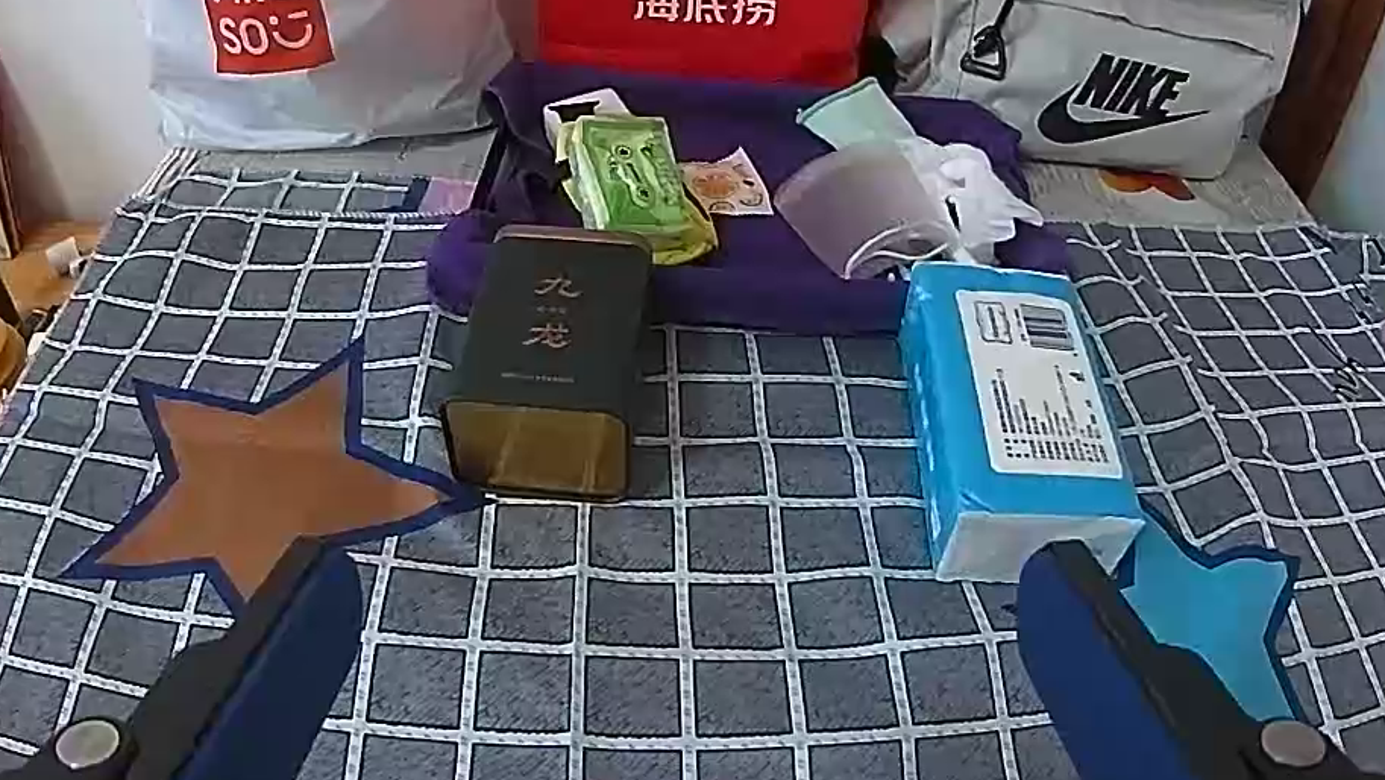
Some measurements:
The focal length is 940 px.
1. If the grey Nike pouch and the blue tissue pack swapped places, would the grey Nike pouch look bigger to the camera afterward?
Yes
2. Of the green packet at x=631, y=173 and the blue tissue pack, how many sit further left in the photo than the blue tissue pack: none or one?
One
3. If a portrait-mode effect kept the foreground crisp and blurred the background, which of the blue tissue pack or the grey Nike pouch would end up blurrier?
The grey Nike pouch
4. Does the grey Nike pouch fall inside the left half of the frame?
No
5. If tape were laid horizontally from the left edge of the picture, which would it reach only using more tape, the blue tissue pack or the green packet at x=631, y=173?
The blue tissue pack
